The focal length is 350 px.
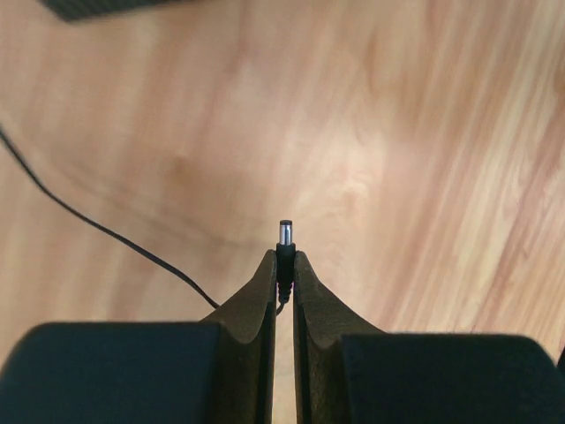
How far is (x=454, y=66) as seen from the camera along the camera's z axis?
0.182 meters

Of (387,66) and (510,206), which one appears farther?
(510,206)

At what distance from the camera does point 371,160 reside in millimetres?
184

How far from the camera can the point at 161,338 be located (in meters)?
0.033

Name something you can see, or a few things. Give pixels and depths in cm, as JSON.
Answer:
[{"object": "plug", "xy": [284, 238], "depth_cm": 13.3}]

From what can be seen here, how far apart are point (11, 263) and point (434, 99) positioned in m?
0.232

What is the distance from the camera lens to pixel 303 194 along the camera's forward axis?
0.596 feet

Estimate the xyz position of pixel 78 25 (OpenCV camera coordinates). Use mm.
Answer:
(-96, -87, 155)

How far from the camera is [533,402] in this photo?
29 mm

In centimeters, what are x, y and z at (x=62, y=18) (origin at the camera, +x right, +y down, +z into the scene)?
(-10.3, -8.9, 15.4)

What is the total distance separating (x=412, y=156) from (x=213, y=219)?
0.112 m

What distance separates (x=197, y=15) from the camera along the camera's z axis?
162 millimetres

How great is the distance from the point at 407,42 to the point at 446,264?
12.4cm

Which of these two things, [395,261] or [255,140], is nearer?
[255,140]

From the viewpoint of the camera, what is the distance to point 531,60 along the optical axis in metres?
0.187

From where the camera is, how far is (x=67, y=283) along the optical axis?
0.566ft

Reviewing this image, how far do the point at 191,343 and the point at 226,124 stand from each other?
0.151 m

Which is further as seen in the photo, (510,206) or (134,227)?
(510,206)
